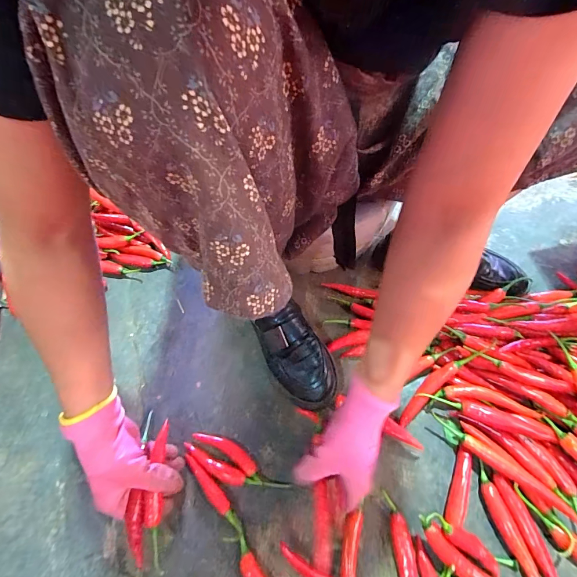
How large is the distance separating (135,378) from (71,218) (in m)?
0.306

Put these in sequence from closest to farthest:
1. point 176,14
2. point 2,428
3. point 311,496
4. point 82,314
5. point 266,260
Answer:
point 176,14
point 266,260
point 82,314
point 311,496
point 2,428

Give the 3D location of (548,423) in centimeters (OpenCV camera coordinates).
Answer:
(33.6, 17.4, 45.4)

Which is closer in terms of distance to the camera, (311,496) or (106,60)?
(106,60)

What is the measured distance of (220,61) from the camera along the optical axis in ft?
0.467

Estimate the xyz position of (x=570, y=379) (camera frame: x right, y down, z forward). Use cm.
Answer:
(37.3, 12.0, 46.2)

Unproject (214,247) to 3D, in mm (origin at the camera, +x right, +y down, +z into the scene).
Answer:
(-42, -23, 195)

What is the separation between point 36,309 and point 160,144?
229 mm

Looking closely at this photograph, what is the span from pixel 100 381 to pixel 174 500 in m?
0.183

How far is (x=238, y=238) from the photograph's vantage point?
0.188m

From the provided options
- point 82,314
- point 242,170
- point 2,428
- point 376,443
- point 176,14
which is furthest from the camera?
point 2,428

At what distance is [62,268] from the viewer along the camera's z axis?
12.33 inches

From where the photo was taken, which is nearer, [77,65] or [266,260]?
[77,65]

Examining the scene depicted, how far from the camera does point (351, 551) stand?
0.395 meters

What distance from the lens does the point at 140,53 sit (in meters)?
0.138

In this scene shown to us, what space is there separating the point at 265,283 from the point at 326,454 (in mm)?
256

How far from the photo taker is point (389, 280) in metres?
0.337

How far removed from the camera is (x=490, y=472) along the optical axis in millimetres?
439

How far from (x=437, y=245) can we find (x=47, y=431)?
564 mm

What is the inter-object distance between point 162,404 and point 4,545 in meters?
0.230

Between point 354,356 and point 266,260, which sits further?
point 354,356

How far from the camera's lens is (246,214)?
0.612 ft

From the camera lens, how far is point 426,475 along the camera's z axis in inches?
17.70
